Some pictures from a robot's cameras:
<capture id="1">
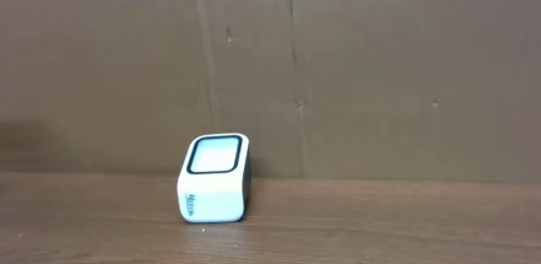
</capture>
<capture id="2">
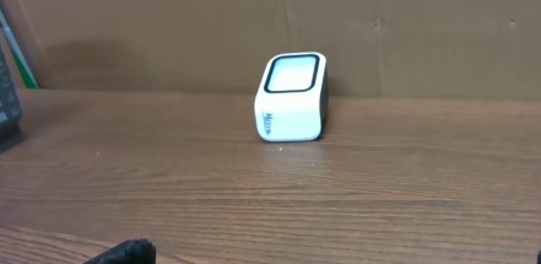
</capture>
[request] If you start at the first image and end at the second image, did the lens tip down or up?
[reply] down
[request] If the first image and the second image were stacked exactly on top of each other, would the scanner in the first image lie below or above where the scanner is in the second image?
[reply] below
